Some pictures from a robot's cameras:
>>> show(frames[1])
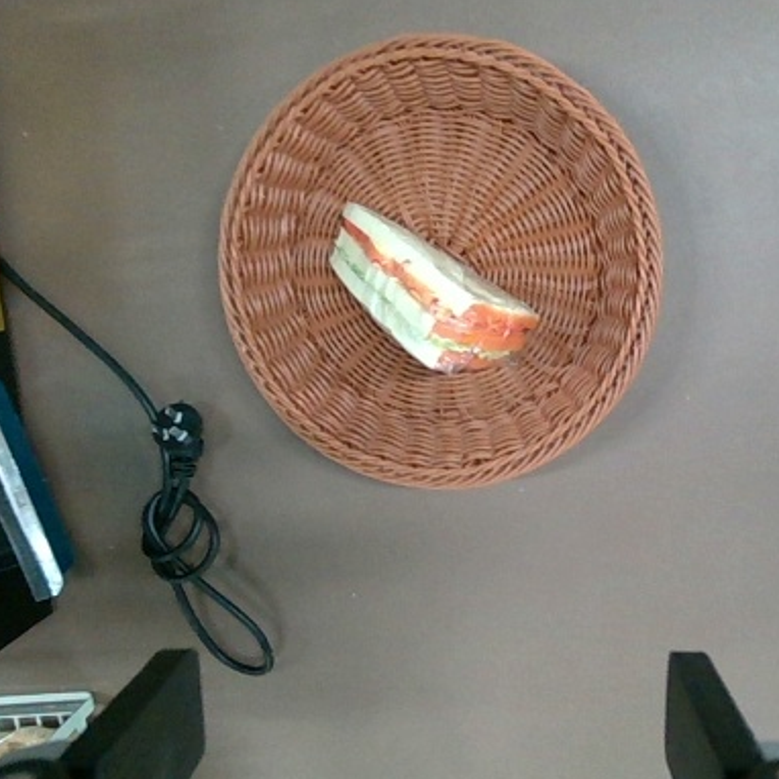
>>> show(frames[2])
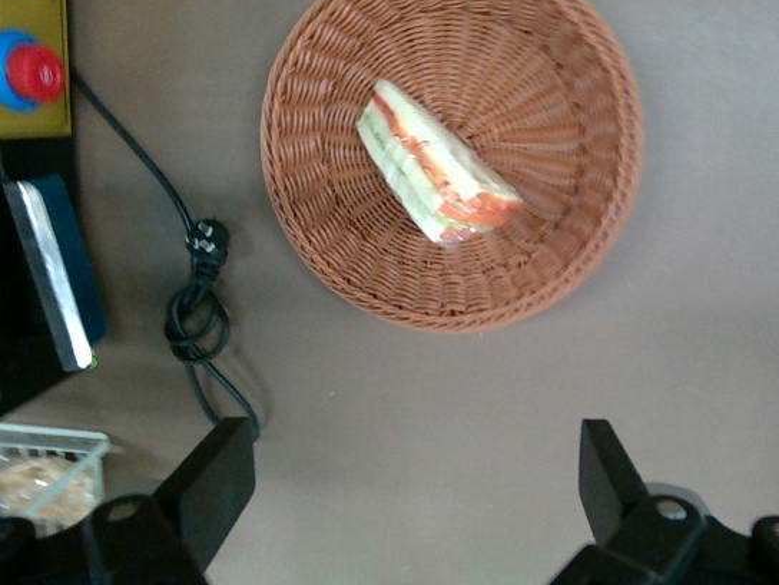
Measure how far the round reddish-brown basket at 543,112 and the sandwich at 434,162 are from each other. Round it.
about 5 inches
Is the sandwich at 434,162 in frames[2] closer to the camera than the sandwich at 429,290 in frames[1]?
yes
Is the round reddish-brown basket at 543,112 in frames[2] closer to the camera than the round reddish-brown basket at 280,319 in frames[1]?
yes
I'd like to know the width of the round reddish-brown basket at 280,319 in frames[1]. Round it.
about 11 inches
